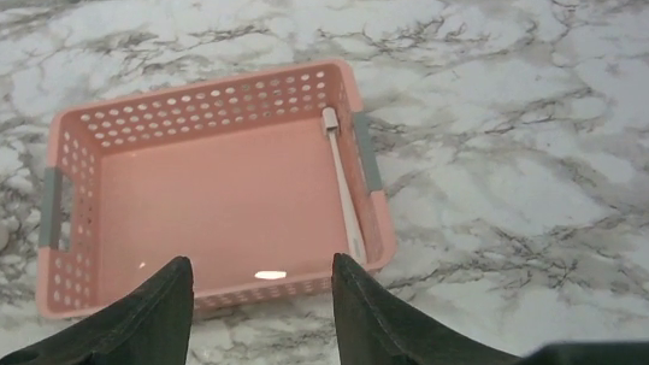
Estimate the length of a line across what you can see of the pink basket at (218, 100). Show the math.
True size ≈ 29.6 cm
Opposite edges: (40, 229), (376, 165)
Size in pixels = √((376 − 40)² + (229 − 165)²) = 342 px
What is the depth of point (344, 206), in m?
0.466
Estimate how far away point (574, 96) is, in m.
0.499
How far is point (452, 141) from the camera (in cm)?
49.3
